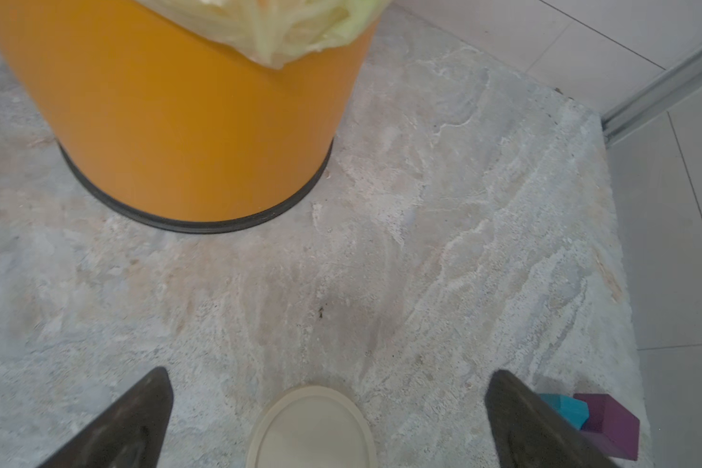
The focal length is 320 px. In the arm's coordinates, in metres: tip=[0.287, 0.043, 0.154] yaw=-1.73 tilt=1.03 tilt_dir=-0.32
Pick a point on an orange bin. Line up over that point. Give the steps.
Orange bin: pixel (196, 135)
Spot straight below the gripper: (277, 395)
Error right in the picture ≈ -0.064 m
Error up in the picture ≈ 0.099 m
Picture right, in the arm's axes = (cos(yaw), sin(yaw)) = (cos(-1.73), sin(-1.73)) = (-0.159, -0.987)
Picture up, in the arm's axes = (-sin(yaw), cos(yaw)) = (0.987, -0.159)
Move = error right × picture right + error up × picture up = -0.064 × (-0.159, -0.987) + 0.099 × (0.987, -0.159) = (0.108, 0.047) m
New position = tip + move = (0.287, 0.043) + (0.108, 0.047) = (0.395, 0.090) m
Length of the move = √(0.108² + 0.047²) = 0.118 m
Lined up before the move (within 0.02 m)? 0.118 ≥ 0.02, so no
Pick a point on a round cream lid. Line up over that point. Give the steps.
Round cream lid: pixel (310, 431)
Spot straight below the gripper: (277, 395)
Error right in the picture ≈ 0.022 m
Error up in the picture ≈ -0.019 m
Picture right, in the arm's axes = (cos(yaw), sin(yaw)) = (cos(-1.73), sin(-1.73)) = (-0.159, -0.987)
Picture up, in the arm's axes = (-sin(yaw), cos(yaw)) = (0.987, -0.159)
Move = error right × picture right + error up × picture up = 0.022 × (-0.159, -0.987) + (-0.019) × (0.987, -0.159) = (-0.022, -0.019) m
New position = tip + move = (0.287, 0.043) + (-0.022, -0.019) = (0.265, 0.024) m
Length of the move = √((-0.022)² + (-0.019)²) = 0.029 m
Lined up before the move (within 0.02 m)? 0.029 ≥ 0.02, so no
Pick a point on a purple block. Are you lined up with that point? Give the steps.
Purple block: pixel (610, 427)
Spot straight below the gripper: (277, 395)
Error right in the picture ≈ 0.247 m
Error up in the picture ≈ -0.016 m
Picture right, in the arm's axes = (cos(yaw), sin(yaw)) = (cos(-1.73), sin(-1.73)) = (-0.159, -0.987)
Picture up, in the arm's axes = (-sin(yaw), cos(yaw)) = (0.987, -0.159)
Move = error right × picture right + error up × picture up = 0.247 × (-0.159, -0.987) + (-0.016) × (0.987, -0.159) = (-0.055, -0.241) m
New position = tip + move = (0.287, 0.043) + (-0.055, -0.241) = (0.232, -0.198) m
Length of the move = √((-0.055)² + (-0.241)²) = 0.247 m
Lined up (within 0.02 m)? 0.247 ≥ 0.02, so no
